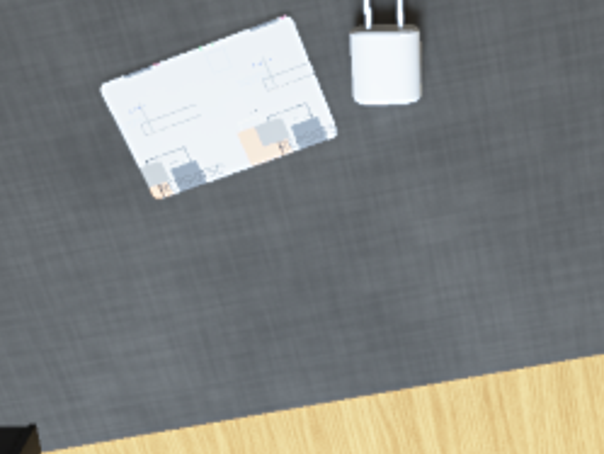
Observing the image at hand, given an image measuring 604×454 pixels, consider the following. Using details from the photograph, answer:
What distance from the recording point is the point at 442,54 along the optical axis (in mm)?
379

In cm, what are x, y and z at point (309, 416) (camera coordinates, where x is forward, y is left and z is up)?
(126.5, -1.1, -25.7)

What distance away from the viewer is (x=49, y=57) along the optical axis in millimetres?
397

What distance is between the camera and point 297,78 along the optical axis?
0.388 meters

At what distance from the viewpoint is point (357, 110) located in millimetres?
391

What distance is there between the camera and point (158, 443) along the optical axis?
1.304m

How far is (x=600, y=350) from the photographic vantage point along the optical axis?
424 mm

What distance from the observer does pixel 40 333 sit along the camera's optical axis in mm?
448

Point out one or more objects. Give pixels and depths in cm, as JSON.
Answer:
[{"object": "plug", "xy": [386, 59], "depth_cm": 36.4}, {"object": "card", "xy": [221, 108], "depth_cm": 39.6}]

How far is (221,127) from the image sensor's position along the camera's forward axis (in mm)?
400

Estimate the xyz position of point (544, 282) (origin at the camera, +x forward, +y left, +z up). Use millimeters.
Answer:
(413, -110, -25)
